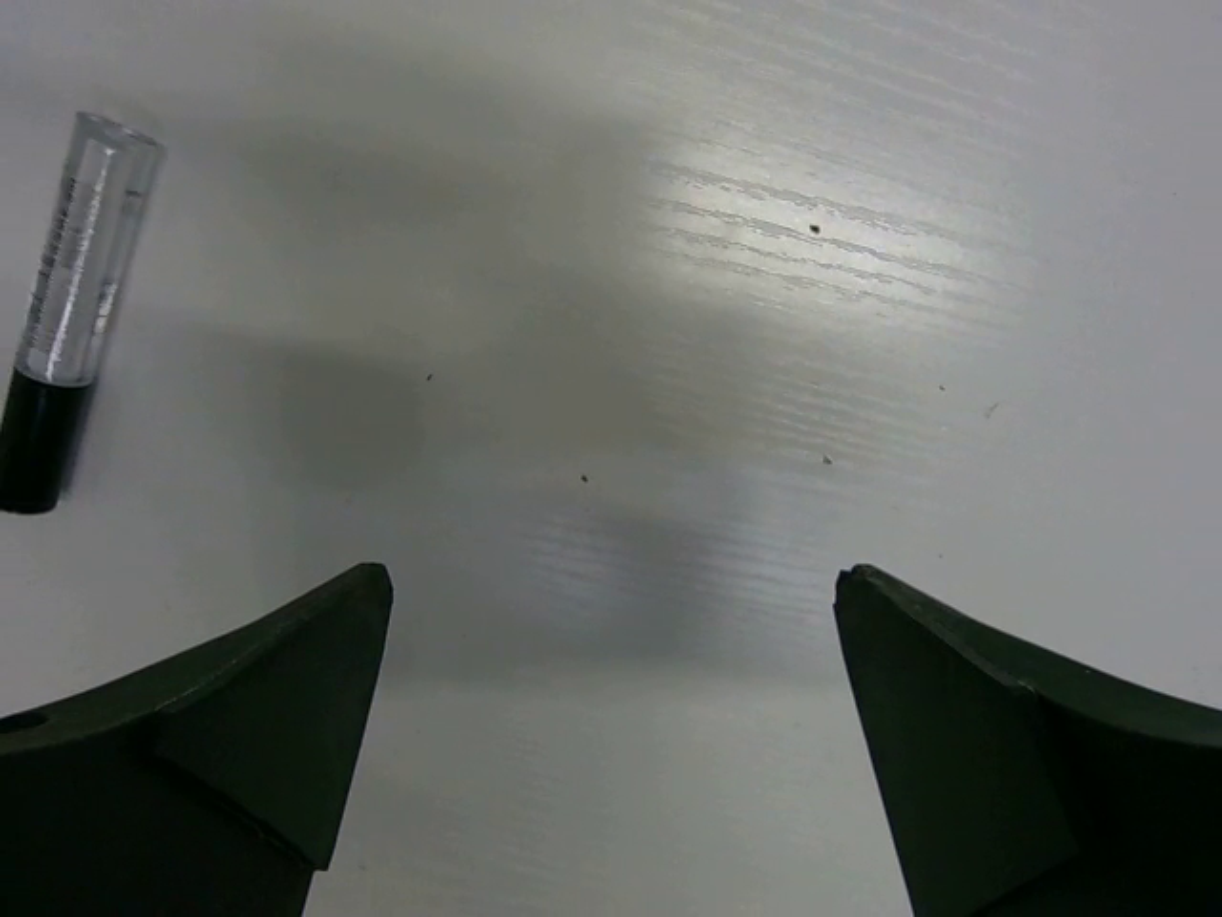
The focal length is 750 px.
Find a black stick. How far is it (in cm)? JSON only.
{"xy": [58, 287], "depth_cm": 16.7}
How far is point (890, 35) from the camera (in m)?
0.155
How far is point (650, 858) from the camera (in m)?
0.224
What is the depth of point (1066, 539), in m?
0.193
